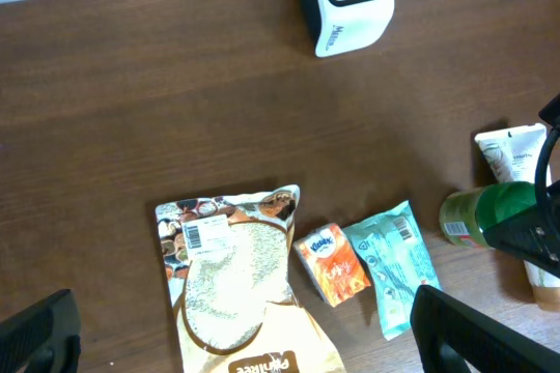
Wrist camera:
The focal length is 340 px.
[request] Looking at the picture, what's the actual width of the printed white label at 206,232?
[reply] 0.049 metres.
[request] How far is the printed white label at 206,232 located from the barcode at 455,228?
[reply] 0.272 metres.
